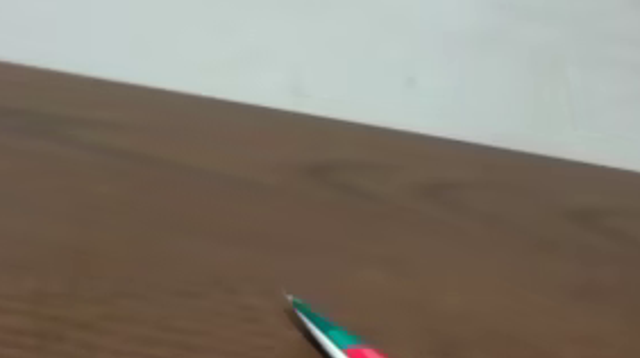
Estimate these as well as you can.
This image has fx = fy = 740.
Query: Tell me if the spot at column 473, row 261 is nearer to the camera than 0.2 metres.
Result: no
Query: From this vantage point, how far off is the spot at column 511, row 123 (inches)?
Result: 24 inches
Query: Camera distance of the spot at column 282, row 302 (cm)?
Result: 40 centimetres
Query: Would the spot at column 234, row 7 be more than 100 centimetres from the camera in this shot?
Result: no
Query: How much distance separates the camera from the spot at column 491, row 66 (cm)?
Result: 59 centimetres
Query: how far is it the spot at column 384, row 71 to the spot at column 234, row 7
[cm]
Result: 13 centimetres
